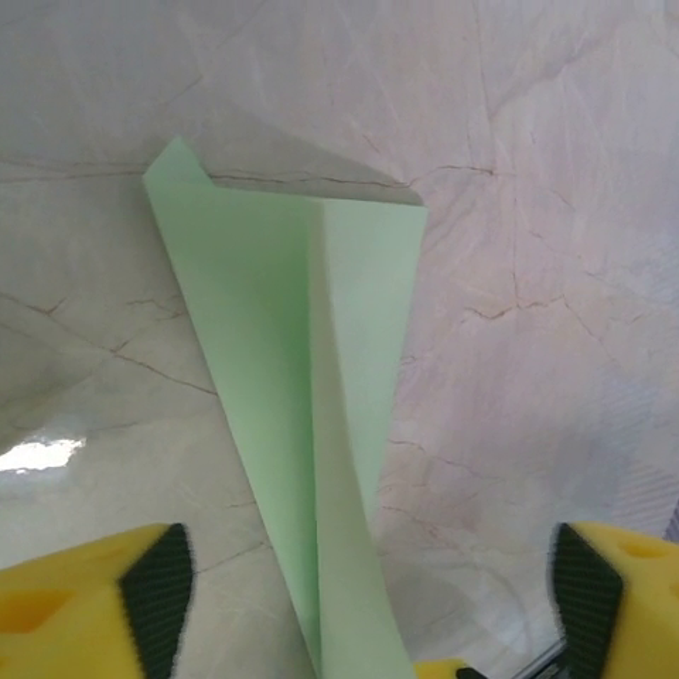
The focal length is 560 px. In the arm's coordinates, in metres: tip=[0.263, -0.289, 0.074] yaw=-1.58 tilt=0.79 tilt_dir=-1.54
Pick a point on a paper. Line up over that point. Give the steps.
Paper: at (296, 283)
Where the gripper would land: (198, 425)
Offset right in the image: about 0.027 m
Offset up in the image: about 0.029 m
Image right, in the arm's axes = (cos(yaw), sin(yaw)) = (cos(-1.58), sin(-1.58)) = (-0.009, -1.000)
Image up, in the arm's axes = (-sin(yaw), cos(yaw)) = (1.000, -0.009)
Move = offset right * image right + offset up * image up = 0.027 * (-0.009, -1.000) + 0.029 * (1.000, -0.009) = (0.029, -0.027) m
Target = tip + move = (0.263, -0.289) + (0.029, -0.027) = (0.292, -0.316) m
Distance to move = sqrt(0.029^2 + (-0.027)^2) = 0.040 m
Lined up before the move (within 0.02 m)? 0.040 >= 0.02, so no
